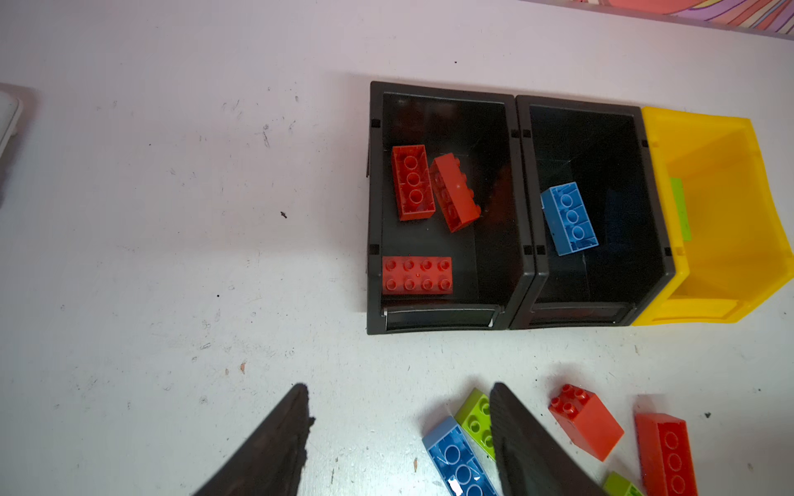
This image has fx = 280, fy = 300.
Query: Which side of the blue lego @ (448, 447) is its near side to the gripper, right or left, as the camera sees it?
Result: left
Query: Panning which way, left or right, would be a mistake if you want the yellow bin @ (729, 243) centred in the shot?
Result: left
